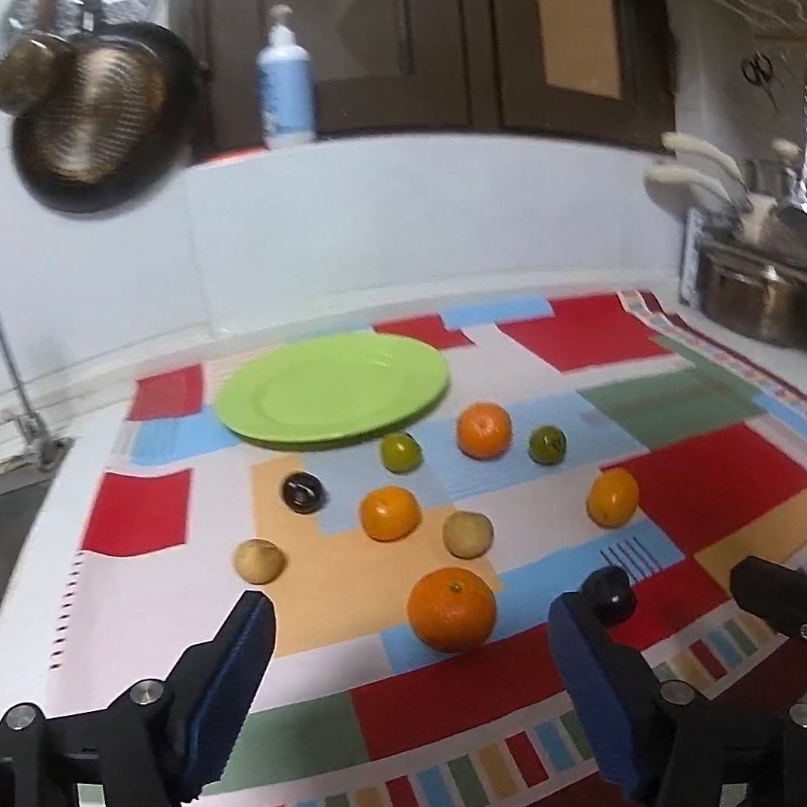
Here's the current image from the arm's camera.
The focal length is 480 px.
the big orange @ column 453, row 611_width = 40 mm.
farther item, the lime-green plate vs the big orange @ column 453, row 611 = The lime-green plate.
